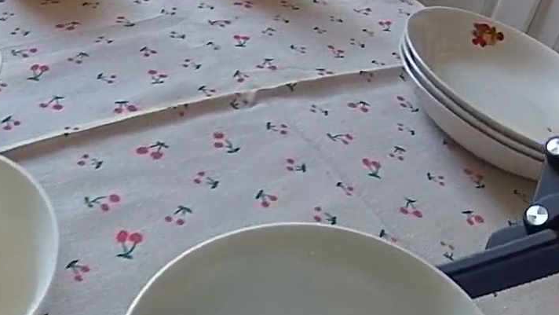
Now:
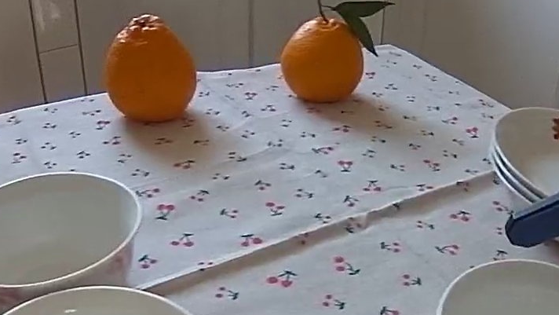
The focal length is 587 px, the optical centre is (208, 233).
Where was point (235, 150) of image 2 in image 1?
[125, 15]
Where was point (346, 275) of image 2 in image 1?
[224, 152]
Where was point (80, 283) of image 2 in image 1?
out of view
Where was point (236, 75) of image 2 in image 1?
out of view
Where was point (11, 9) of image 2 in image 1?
out of view
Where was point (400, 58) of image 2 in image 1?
out of view
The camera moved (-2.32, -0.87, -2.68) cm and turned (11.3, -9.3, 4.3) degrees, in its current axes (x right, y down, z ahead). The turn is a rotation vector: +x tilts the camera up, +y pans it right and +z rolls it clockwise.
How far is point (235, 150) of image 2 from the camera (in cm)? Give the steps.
Match in image 1: (125, 15)
Lens distortion: too large to triangulate
Estimated depth ≈ 47.5 cm
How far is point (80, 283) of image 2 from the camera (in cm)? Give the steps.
Match in image 1: out of view, so can't triangulate
Estimated depth ≈ 27.0 cm
